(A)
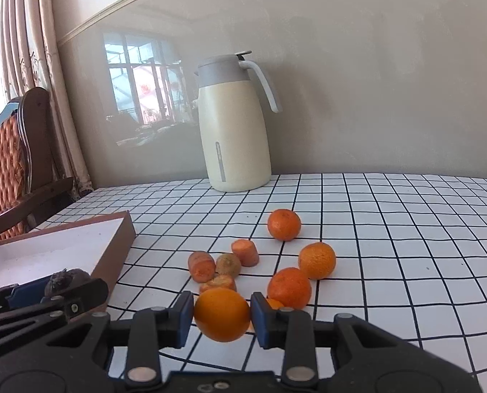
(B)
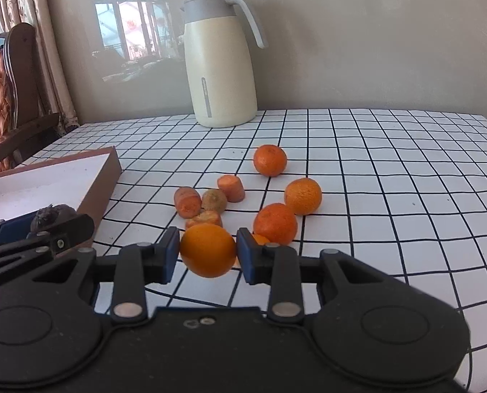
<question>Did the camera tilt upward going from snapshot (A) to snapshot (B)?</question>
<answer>no</answer>
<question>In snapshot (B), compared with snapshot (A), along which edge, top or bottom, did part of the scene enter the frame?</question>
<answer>bottom</answer>
